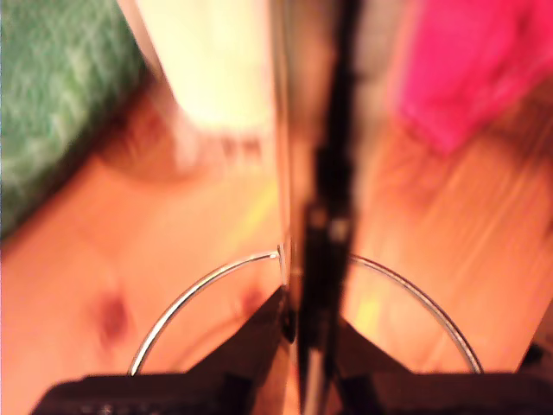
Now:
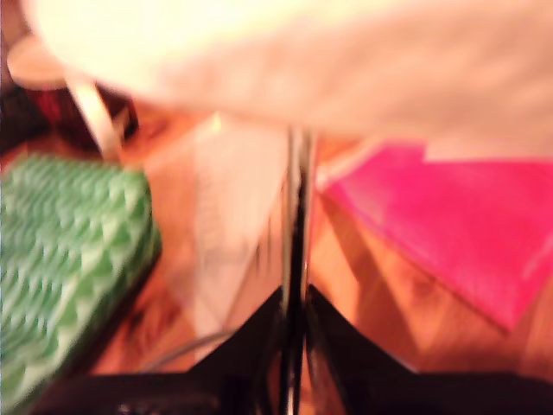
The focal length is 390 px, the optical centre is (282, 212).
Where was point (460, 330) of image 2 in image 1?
[402, 149]
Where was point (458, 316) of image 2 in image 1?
[404, 138]
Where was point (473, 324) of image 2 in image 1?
[416, 144]
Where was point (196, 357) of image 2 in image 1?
[176, 161]
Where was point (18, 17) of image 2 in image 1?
out of view
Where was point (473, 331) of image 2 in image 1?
[414, 150]
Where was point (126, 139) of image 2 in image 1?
out of view
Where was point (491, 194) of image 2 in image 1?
[462, 33]
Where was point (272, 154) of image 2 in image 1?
out of view
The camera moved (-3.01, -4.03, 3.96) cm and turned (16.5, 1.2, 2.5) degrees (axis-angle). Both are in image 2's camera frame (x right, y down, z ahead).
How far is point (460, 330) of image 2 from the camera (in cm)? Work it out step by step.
Match in image 1: (402, 149)
Lens distortion: small
Without the rotation = (402, 149) rotated by (-16.5, -1.2, -2.5) degrees = (392, 257)
Disparity in y = 257 - 330 = -73 px
Pixels from centre = 257 - 212 = 45 px
Depth = (focal length * move down - pixels from centre * move ahead) / disparity = (390 * (-4.03) - 45 * 3.96) / (-73) = (-1571.7 - 178.2) / (-73) = -1749.9 / (-73) = 24.0 cm
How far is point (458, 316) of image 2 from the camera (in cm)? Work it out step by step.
Match in image 1: (404, 138)
Lens distortion: small
Without the rotation = (404, 138) rotated by (-16.5, -1.2, -2.5) degrees = (393, 246)
Disparity in y = 246 - 316 = -70 px
Pixels from centre = 246 - 212 = 34 px
Depth = (focal length * move down - pixels from centre * move ahead) / disparity = (390 * (-4.03) - 34 * 3.96) / (-70) = (-1571.7 - 134.64) / (-70) = -1706.34 / (-70) = 24.4 cm
